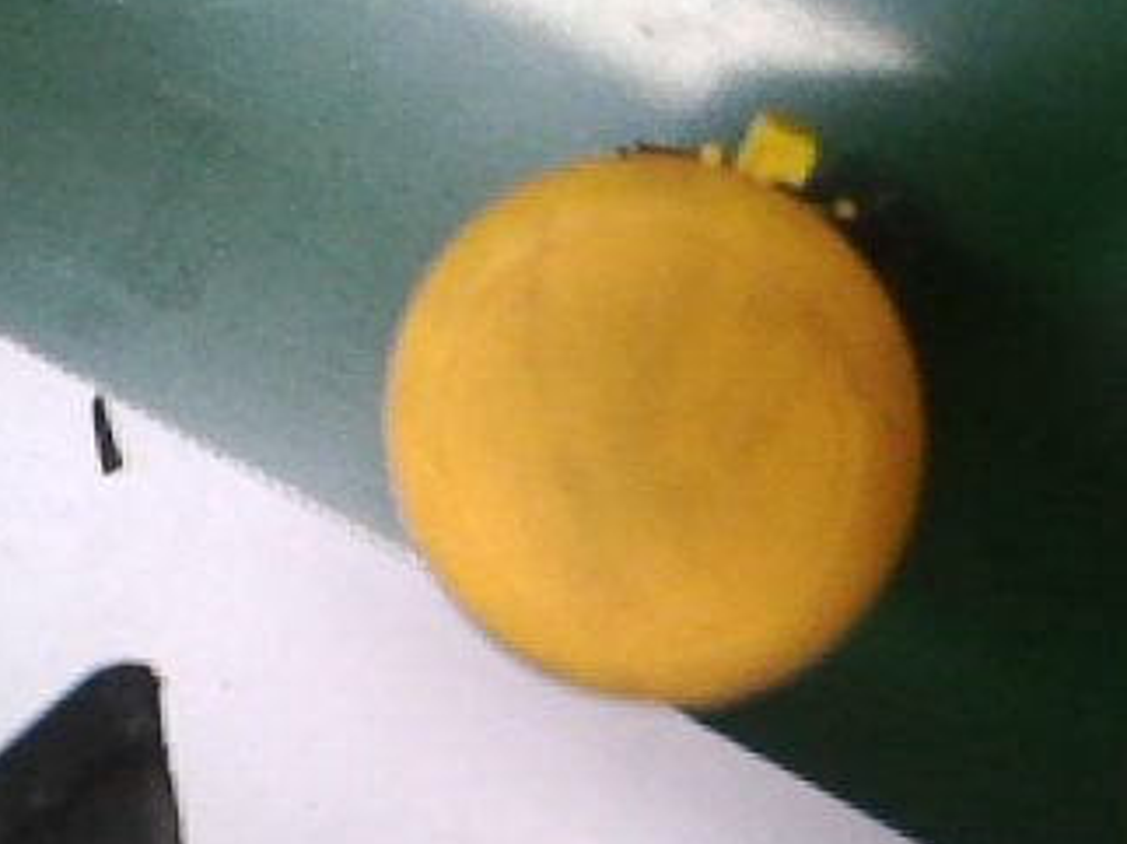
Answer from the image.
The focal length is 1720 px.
Measured across, the yellow button @ (659, 429) comes to 1.6 inches.
